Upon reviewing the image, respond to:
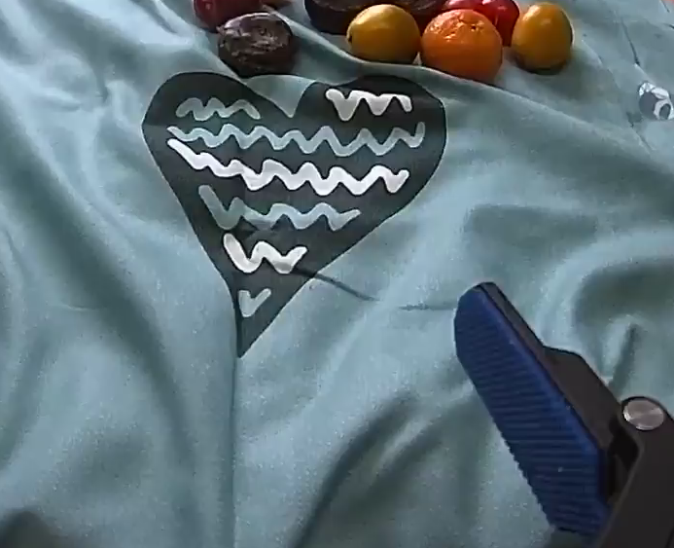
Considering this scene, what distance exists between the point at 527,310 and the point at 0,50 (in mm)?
314

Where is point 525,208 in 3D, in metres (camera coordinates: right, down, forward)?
(0.082, -0.024, 0.252)

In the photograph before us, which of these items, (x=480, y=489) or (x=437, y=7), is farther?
(x=437, y=7)

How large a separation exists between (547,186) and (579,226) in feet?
0.082

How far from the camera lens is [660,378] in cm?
20.4

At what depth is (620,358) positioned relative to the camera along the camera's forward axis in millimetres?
207

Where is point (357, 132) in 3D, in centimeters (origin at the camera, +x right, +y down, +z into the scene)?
(1.0, -6.7, 28.5)

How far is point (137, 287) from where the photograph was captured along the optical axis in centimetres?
20.9

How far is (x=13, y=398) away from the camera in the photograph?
180 millimetres

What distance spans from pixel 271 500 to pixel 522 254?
0.139 m

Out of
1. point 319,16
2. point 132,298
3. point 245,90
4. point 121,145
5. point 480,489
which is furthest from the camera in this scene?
point 319,16

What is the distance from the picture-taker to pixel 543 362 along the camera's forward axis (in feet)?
0.310

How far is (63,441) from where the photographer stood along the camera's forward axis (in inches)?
6.73

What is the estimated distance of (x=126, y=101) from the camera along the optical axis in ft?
0.907

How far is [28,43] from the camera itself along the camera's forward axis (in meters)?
0.298

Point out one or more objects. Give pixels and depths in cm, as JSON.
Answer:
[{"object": "light blue tablecloth", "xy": [33, 180], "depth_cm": 23.6}]

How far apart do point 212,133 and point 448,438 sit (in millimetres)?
179

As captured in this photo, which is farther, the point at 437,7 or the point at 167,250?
the point at 437,7
